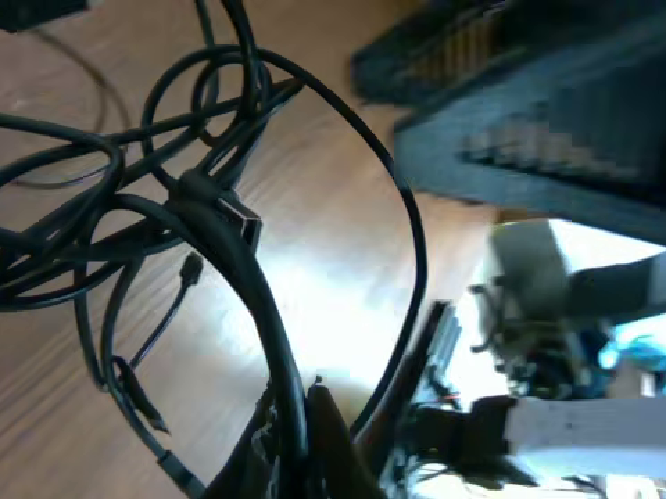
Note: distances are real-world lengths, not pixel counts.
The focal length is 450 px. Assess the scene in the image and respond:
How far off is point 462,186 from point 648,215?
0.133ft

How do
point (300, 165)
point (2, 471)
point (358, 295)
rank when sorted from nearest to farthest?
point (2, 471) → point (300, 165) → point (358, 295)

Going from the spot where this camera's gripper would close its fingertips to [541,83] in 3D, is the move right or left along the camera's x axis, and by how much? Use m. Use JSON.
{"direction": "right", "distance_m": 0.047}

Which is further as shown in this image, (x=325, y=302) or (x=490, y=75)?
(x=325, y=302)

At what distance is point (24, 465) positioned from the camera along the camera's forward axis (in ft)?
0.885

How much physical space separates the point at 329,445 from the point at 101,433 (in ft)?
1.008

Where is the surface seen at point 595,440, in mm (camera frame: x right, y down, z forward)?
(218, 159, 384)

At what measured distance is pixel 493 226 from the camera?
2.855 ft

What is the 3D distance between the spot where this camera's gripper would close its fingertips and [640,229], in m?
0.085

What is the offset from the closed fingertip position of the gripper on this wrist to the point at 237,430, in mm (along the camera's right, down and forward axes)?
(-78, 127, 299)

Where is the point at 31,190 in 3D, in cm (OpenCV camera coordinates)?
(-20.2, -3.9, 28.7)

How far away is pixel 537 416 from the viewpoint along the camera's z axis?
1.438ft

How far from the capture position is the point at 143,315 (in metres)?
0.338

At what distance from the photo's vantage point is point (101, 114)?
32.9 cm

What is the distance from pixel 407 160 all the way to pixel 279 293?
36.0 centimetres

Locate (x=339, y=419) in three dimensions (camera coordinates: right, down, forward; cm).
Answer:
(0.1, 2.9, 7.7)

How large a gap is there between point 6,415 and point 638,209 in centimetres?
33.5

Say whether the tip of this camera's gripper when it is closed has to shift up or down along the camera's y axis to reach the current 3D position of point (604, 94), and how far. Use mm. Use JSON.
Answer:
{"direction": "up", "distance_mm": 64}

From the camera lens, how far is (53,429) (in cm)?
28.4

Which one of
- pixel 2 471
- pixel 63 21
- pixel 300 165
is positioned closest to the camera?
pixel 2 471

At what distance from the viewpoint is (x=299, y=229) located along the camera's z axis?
476 mm

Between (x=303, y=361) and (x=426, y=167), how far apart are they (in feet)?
1.278

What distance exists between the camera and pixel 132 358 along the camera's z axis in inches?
12.94

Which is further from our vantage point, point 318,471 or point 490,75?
point 490,75

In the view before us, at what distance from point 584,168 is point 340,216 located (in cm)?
43.4

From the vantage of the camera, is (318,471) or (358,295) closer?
(318,471)

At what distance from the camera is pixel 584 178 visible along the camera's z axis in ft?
0.330
